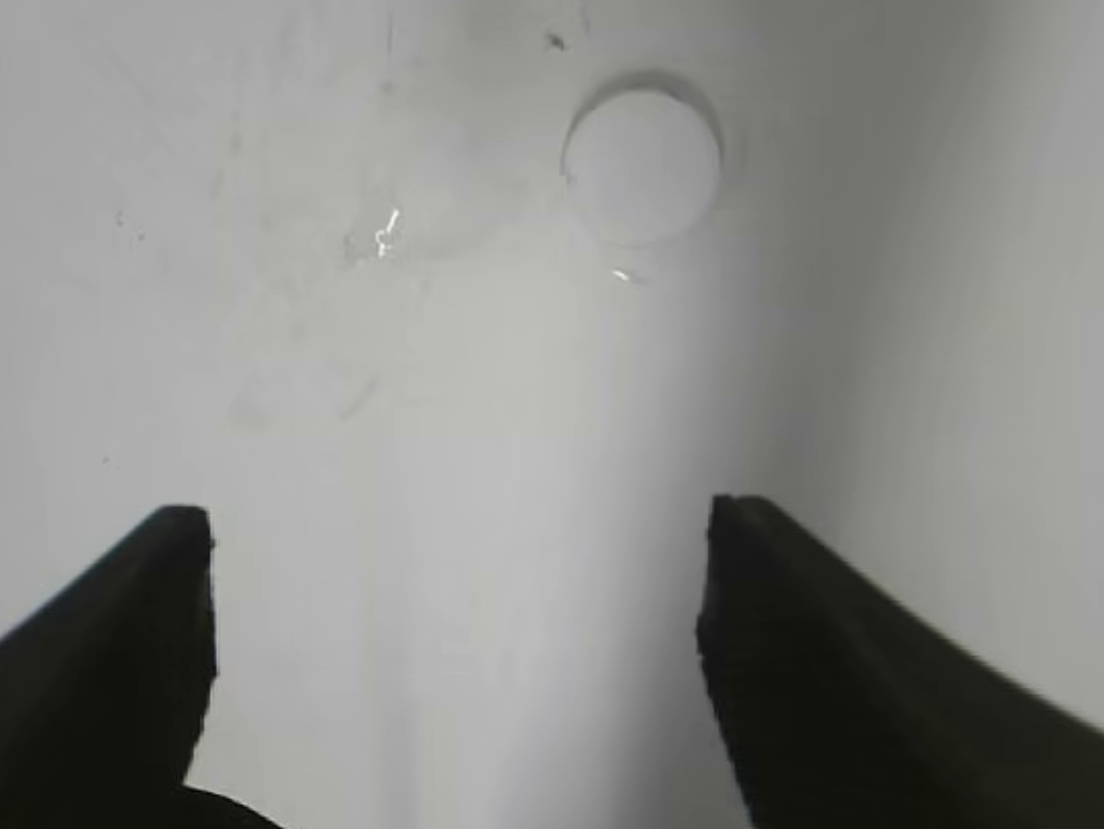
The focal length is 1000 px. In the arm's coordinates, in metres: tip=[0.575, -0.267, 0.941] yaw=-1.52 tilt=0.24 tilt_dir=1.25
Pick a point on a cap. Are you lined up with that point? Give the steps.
Cap: pixel (643, 170)
Going straight down, the gripper lands at: (581, 270)
Gap right in the picture ≈ 0.014 m
Gap up in the picture ≈ 0.027 m
Picture right, in the arm's axes = (cos(yaw), sin(yaw)) = (cos(-1.52), sin(-1.52)) = (0.051, -0.999)
Picture up, in the arm's axes = (-sin(yaw), cos(yaw)) = (0.999, 0.051)
Move = gap right × picture right + gap up × picture up = 0.014 × (0.051, -0.999) + 0.027 × (0.999, 0.051) = (0.028, -0.013) m
New position = tip + move = (0.575, -0.267) + (0.028, -0.013) = (0.603, -0.280) m
Length of the move = √(0.028² + (-0.013)²) = 0.031 m
Lined up (within 0.02 m)? 0.031 ≥ 0.02, so no
